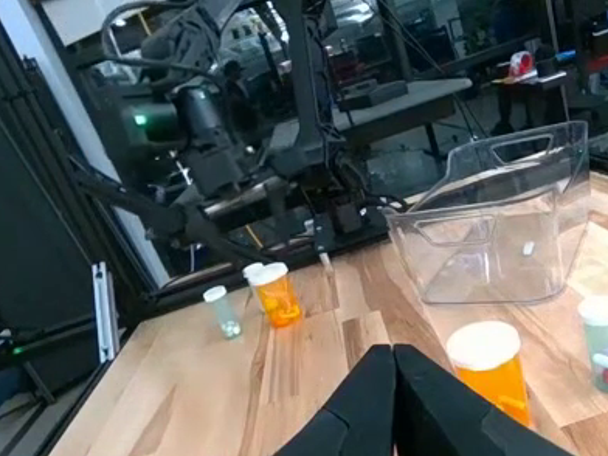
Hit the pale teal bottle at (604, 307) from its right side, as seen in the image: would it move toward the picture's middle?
yes
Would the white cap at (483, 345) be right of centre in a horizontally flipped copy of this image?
no
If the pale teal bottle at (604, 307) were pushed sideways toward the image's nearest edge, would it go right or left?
right
